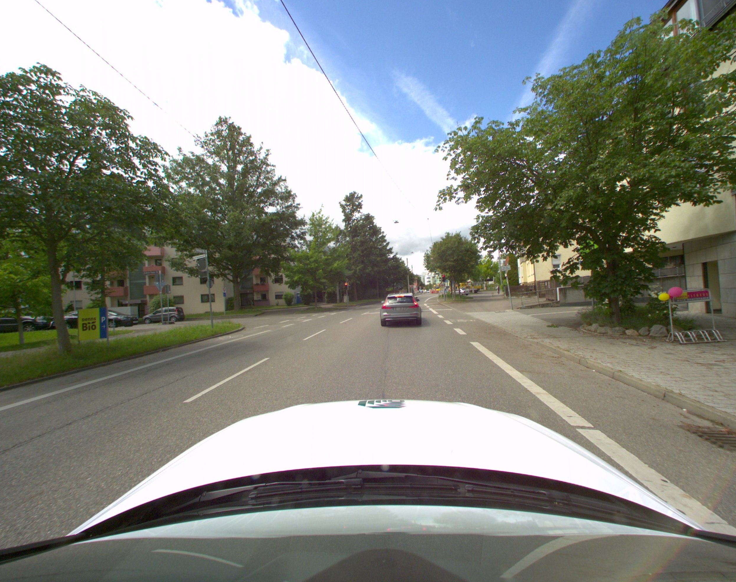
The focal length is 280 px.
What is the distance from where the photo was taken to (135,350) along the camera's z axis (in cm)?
957

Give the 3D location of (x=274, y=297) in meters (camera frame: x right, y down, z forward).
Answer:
(-15.82, 1.11, 49.30)

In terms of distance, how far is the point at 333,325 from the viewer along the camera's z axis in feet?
49.9

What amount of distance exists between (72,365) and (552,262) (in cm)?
3322

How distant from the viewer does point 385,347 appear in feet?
25.9

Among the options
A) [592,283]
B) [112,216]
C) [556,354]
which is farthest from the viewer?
[592,283]

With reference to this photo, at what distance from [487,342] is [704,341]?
4.97 metres

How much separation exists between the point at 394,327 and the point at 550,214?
7179 millimetres

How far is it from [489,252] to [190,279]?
43391mm

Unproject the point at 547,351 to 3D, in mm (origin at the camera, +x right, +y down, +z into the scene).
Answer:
(4548, 1513, 7057)

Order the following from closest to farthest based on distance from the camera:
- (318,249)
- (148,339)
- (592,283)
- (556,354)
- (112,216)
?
(556,354)
(112,216)
(592,283)
(148,339)
(318,249)

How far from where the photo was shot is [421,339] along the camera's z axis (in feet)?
29.9

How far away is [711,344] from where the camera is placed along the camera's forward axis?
635 centimetres

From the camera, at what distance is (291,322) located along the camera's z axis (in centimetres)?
1925

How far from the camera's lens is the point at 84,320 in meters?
9.74

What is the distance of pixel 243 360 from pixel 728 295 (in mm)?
15897

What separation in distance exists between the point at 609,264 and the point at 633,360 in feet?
15.6

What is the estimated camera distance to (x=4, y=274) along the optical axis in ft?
37.1

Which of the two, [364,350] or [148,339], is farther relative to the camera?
[148,339]

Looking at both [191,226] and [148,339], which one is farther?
[148,339]

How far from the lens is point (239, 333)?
1453 centimetres

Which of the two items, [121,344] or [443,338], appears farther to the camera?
[121,344]

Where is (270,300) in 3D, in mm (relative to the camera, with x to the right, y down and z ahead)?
(-16460, 1615, 49171)
